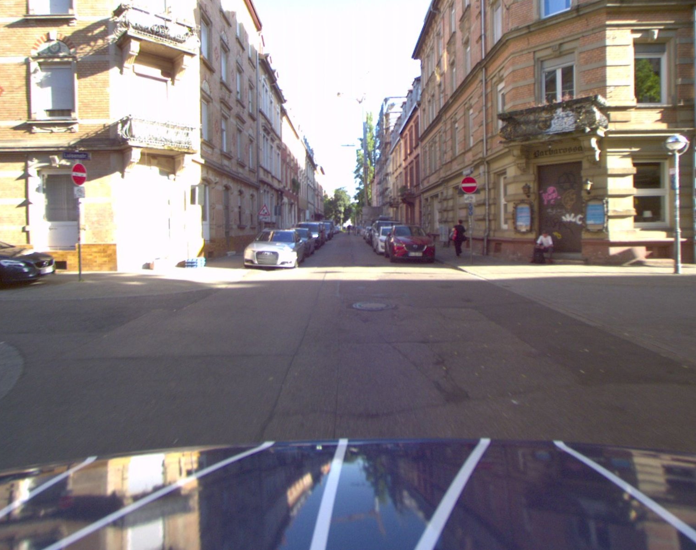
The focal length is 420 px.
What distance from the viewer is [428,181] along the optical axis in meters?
31.3

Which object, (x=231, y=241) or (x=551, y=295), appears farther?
(x=231, y=241)

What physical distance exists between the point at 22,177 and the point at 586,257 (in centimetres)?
1839

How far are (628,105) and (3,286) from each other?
18186mm

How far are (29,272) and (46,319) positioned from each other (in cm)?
394

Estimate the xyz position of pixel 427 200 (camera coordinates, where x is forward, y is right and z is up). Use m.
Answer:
(33.31, 6.37, 6.07)

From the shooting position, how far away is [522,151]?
14.3 meters

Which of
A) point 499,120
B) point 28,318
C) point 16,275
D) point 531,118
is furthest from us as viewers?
point 499,120

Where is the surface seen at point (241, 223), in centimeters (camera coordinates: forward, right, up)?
(2322, -597, 293)

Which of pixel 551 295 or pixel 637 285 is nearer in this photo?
pixel 551 295

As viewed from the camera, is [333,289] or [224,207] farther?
[224,207]

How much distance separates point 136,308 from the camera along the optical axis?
8662 mm

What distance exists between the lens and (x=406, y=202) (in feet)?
143

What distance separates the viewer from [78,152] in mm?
12822

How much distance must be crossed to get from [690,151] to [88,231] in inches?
760

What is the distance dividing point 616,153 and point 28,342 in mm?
15555

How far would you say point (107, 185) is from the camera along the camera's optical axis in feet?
43.1

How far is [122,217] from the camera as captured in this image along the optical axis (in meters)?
13.4

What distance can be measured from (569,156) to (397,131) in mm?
35359

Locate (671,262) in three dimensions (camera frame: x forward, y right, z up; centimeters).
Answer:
(1316, 1006, 44)

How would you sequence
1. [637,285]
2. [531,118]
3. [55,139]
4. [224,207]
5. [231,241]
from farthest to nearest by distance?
[231,241] → [224,207] → [531,118] → [55,139] → [637,285]

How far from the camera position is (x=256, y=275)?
1398cm

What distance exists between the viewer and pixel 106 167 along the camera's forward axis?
13.0 metres
